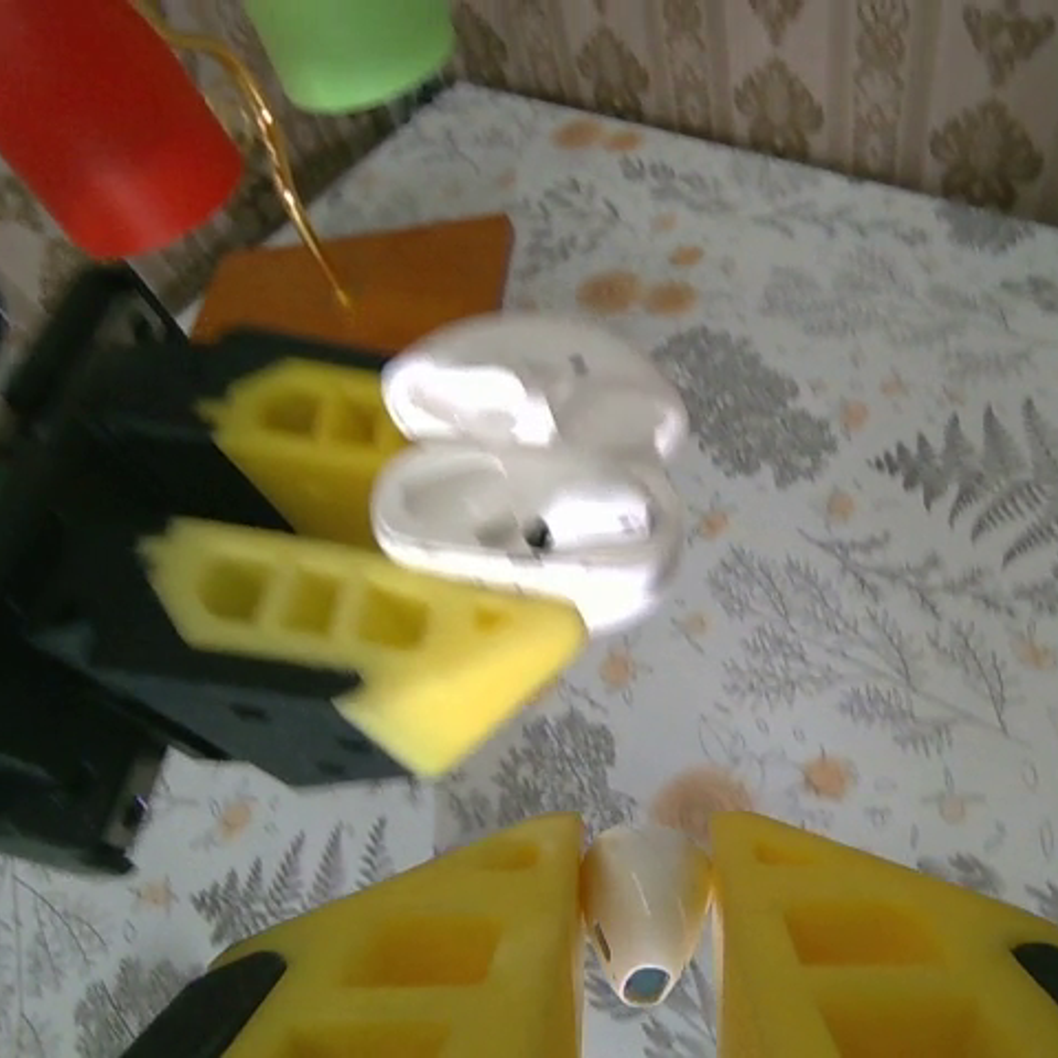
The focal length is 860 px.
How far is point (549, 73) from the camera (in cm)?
68.0
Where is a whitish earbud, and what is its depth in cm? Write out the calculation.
Location: (644, 880)
Endpoints: (645, 827), (645, 1006)
Size in pixels = 1006 - 827 = 179 px
Physical size ~ 1.7 cm
Depth = focal length * physical size / size in pixels = 860 * 1.7 / 179 = 8.2 cm
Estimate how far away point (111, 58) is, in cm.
31.9
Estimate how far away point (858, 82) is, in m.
0.525
